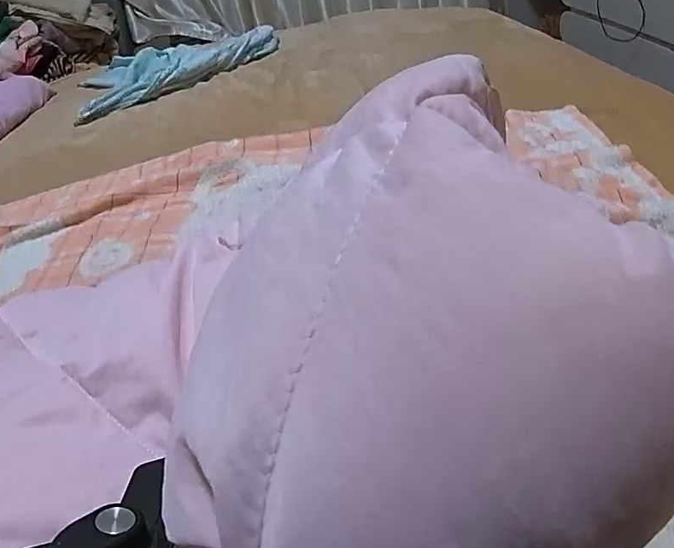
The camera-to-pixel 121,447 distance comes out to 0.12 m.
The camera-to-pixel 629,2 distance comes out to 1.45 m.
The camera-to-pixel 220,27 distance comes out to 2.38 m.
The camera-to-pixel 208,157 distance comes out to 0.64 m.
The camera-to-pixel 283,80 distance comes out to 0.95 m.
